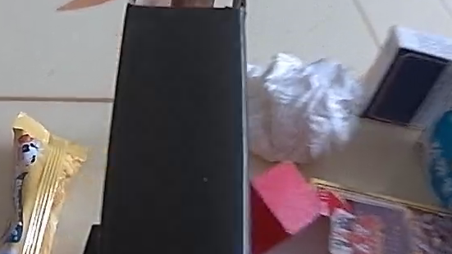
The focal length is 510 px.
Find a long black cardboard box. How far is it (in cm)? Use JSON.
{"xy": [177, 164], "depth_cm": 8.9}
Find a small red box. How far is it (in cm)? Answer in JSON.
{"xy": [284, 201], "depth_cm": 21.2}
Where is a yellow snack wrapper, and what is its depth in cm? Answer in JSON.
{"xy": [29, 221], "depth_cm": 20.4}
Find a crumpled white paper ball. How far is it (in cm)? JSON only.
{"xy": [300, 106], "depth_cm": 24.9}
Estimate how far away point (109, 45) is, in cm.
31.8
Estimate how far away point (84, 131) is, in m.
0.272
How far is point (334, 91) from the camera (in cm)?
25.4
